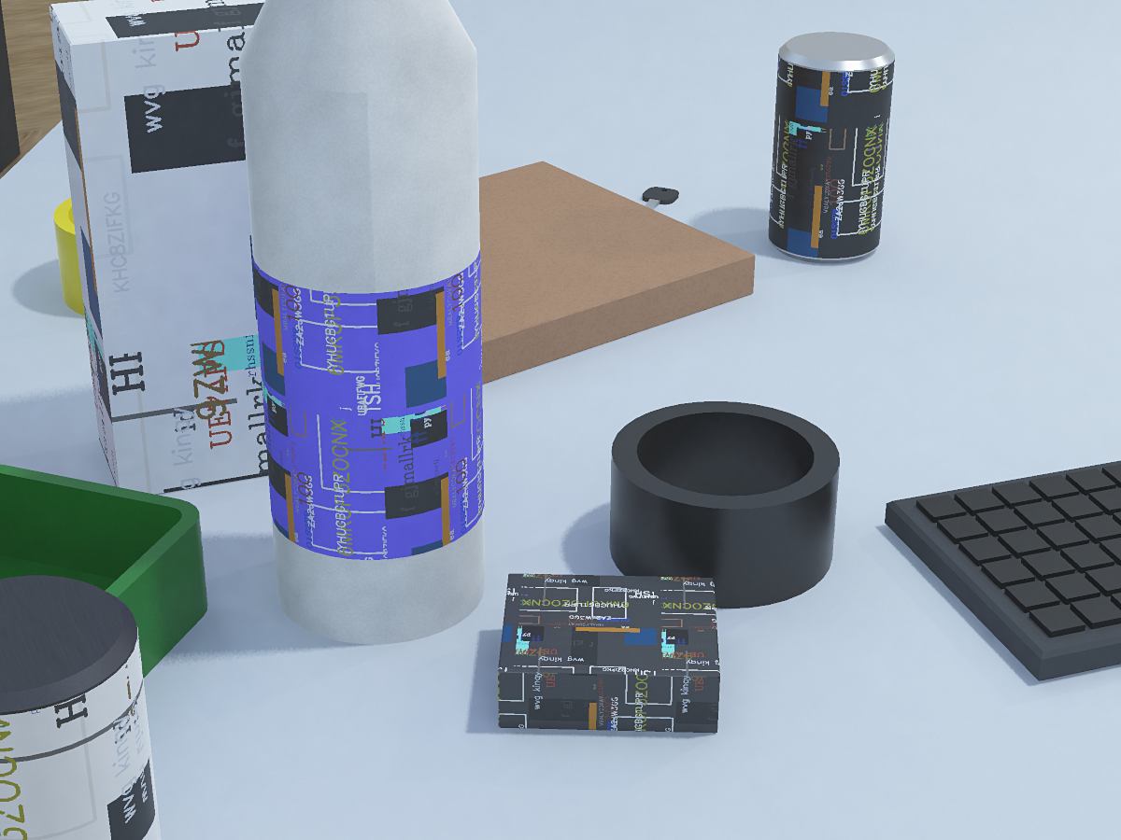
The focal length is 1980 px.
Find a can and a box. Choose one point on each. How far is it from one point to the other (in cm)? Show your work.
Can: pixel (830, 146), depth ≈ 112.0 cm
Box: pixel (609, 653), depth ≈ 74.8 cm
Offset across the image ≈ 27.8 cm
Depth offset = 112.0 − 74.8 = 37.2 cm
Total distance = √(offset across the image² + depth offset²) = √(27.8² + 37.2²) = 46.4 cm
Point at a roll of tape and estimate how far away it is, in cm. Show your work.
Pixel: (725, 530)
Edge pixels: (610, 502), (835, 507)
Apparent size = √((835 − 610)² + (507 − 502)²) = 225 px
Physical size ≈ 9.5 cm
Distance from the camera = focal length × physical size / apparent size = 1980 × 9.5 / 225 = 83.6 cm
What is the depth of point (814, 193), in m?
1.135
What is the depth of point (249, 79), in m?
0.714
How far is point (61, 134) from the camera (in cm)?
135.4
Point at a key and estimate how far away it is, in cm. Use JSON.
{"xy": [659, 196], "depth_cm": 124.5}
